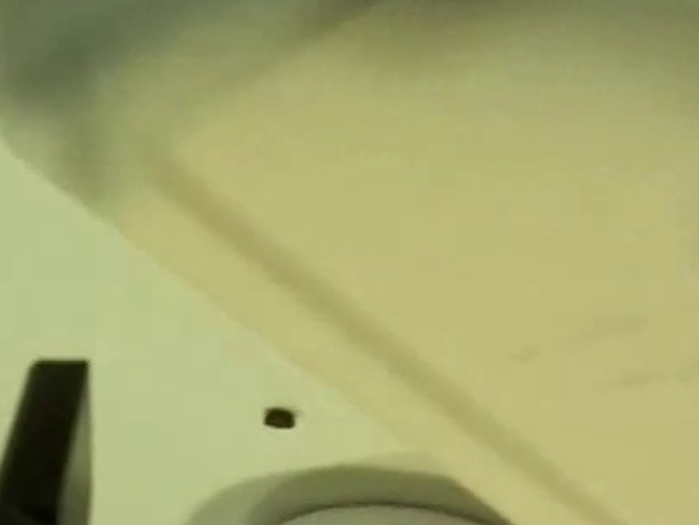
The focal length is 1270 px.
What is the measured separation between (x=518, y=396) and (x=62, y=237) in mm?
142

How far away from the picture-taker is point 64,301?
13.58 inches

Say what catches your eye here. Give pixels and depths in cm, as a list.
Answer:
- packet [542,164]: 18.0 cm

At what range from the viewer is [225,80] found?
17.0 centimetres

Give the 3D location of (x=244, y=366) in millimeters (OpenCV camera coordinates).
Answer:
(-31, 31, 368)

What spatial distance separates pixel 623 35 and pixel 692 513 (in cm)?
12.6

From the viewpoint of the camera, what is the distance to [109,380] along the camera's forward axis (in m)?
0.379

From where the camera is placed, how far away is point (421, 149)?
17.9cm

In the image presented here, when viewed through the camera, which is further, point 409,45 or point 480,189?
point 480,189

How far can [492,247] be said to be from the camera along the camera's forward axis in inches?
7.68

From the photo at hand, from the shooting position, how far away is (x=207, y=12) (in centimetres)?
16.4

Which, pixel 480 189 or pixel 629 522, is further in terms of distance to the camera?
pixel 629 522

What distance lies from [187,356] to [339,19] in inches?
8.50

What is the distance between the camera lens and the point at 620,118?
0.564 ft

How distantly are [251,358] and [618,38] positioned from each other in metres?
0.219

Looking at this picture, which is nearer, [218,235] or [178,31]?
[178,31]

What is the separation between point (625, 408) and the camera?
0.227 metres

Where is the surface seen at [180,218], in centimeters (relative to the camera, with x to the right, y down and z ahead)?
(-2.6, -0.7, 19.2)
